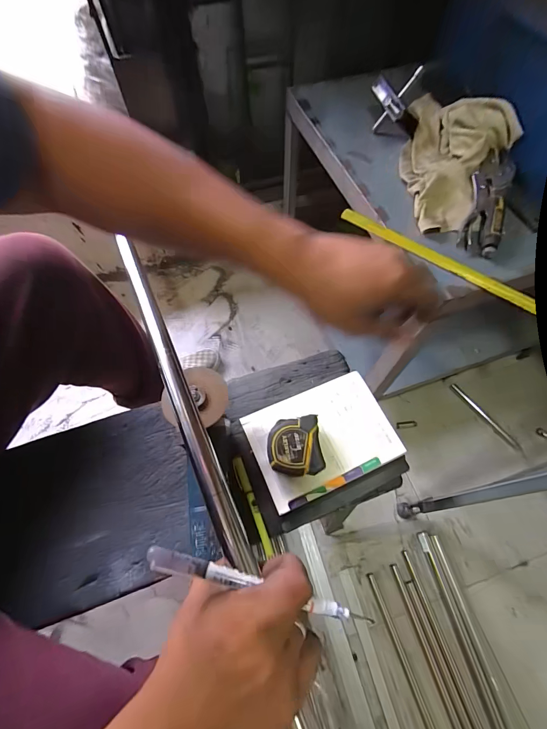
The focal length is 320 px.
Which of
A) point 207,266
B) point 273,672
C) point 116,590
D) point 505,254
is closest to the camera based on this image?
point 273,672

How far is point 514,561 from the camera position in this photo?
74.4 cm

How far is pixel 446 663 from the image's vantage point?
2.142ft

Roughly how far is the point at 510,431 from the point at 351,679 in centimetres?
72.0

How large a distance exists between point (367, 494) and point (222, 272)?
36.76 inches

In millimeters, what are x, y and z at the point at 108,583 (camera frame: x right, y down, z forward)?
(-214, 285, 415)

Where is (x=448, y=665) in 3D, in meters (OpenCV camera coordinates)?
(0.365, 0.628, 0.652)

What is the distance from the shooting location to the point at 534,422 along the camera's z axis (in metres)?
0.883

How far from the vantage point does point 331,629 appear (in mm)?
704

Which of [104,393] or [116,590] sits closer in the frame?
[116,590]

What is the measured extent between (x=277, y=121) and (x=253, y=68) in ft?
0.897

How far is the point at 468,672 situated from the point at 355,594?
248 millimetres

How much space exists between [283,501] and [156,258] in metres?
0.988

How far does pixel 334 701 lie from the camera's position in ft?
2.131

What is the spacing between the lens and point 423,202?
493 mm

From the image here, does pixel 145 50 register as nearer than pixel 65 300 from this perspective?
No

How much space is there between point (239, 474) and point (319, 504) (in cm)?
12.4

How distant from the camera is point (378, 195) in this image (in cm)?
56.6

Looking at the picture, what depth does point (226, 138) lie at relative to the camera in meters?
1.096

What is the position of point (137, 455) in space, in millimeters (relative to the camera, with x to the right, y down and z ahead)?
(-209, 140, 493)

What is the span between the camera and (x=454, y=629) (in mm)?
681

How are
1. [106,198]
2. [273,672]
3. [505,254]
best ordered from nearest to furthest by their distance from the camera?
[273,672]
[106,198]
[505,254]

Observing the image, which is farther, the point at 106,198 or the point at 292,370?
the point at 292,370
